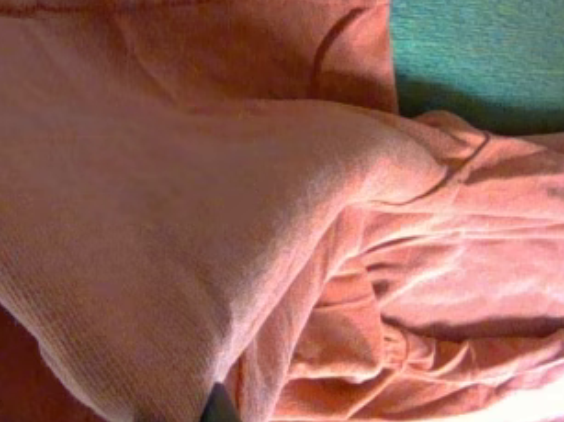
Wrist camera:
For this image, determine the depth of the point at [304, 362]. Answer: 26.7 centimetres
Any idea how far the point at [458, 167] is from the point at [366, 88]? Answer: 5.9 centimetres
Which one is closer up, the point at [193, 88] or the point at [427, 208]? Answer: The point at [193, 88]
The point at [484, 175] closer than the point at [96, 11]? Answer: No
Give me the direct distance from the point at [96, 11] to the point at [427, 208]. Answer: 16.1 centimetres
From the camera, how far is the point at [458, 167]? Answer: 26.6 centimetres
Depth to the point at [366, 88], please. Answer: 23.6 centimetres
